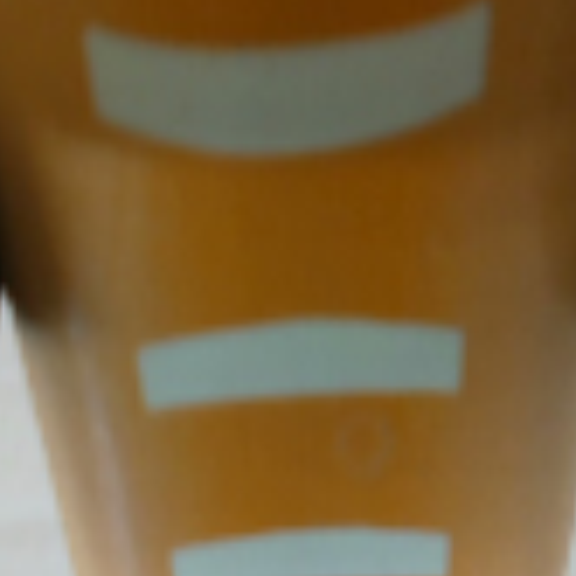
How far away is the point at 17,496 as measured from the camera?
0.110m

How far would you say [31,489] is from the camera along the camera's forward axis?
0.360ft

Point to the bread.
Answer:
[301,253]

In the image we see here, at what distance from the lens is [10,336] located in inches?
3.80

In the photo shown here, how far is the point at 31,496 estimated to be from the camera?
4.34 inches

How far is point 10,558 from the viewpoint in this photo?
116 mm

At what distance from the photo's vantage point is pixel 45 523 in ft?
0.371

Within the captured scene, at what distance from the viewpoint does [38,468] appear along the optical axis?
108 millimetres
